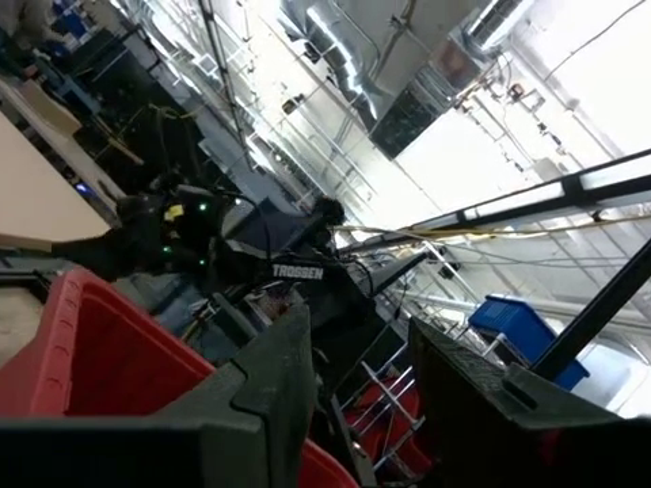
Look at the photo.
closer: the point at [129, 260] or the point at [219, 117] = The point at [129, 260].
Euclidean distance the point at [475, 172] to the point at [219, 117] = 3.08 metres.
closest to lens, the point at [475, 172] or the point at [430, 288] = The point at [475, 172].
the point at [482, 330] camera depth = 2.49 metres.
camera-to-point at [648, 65] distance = 2.41 metres.
the point at [395, 63] range from camera = 3.75 metres.
